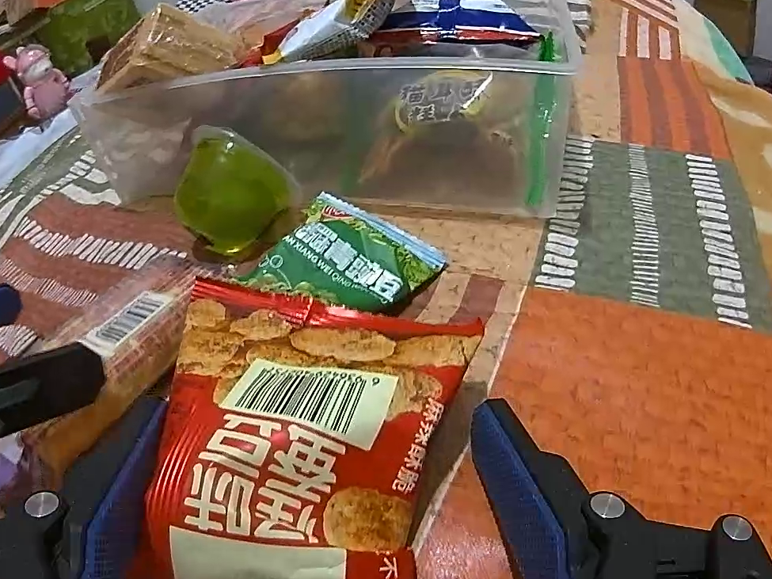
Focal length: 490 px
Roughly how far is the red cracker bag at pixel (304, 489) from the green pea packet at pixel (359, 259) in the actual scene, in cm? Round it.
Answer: It comes to 10 centimeters.
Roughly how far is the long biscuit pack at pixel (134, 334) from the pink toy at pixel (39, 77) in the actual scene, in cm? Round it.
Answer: It comes to 111 centimeters.
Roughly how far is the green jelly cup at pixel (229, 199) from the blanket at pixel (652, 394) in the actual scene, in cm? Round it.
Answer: It comes to 17 centimeters.
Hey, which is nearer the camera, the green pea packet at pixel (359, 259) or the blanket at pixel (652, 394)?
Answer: The blanket is nearer.
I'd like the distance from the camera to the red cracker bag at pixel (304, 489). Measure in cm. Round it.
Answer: Roughly 9 centimeters from the viewpoint.
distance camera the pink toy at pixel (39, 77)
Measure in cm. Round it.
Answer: Its depth is about 94 centimeters.
